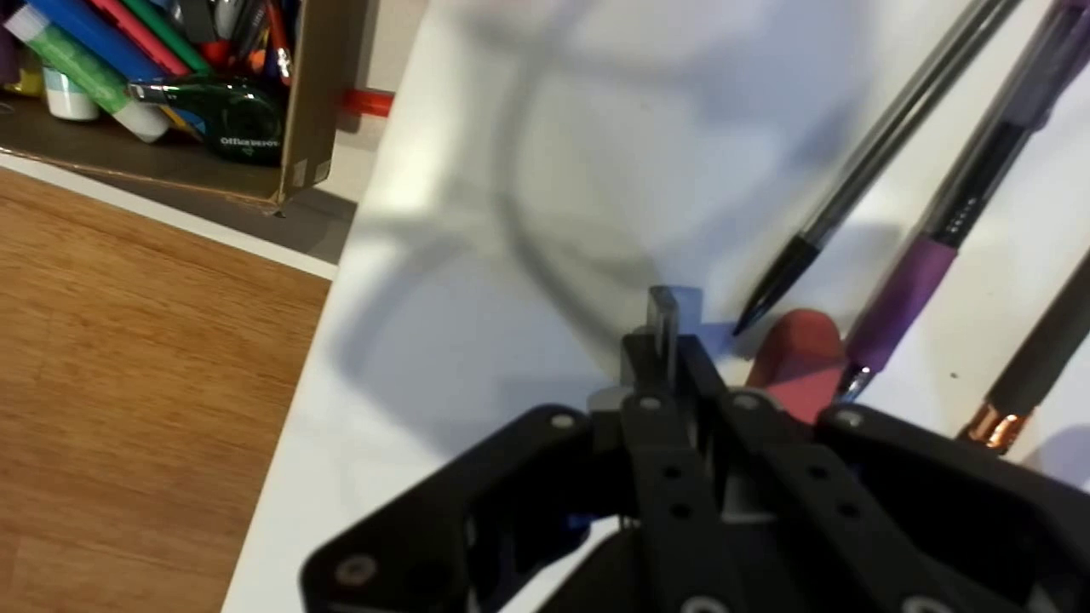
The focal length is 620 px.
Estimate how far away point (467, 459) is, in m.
0.11
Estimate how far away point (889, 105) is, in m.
0.16
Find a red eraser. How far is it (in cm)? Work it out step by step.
Position in the image: (800, 360)
Edges: (767, 337), (837, 384)
Apparent span = √((837 - 767)² + (384 - 337)²) = 84 px
Actual span ≈ 2.2 cm
Distance from the camera = focal length × actual span / apparent span = 620 × 2.2 / 84 = 16.2 cm
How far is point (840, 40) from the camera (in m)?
0.16
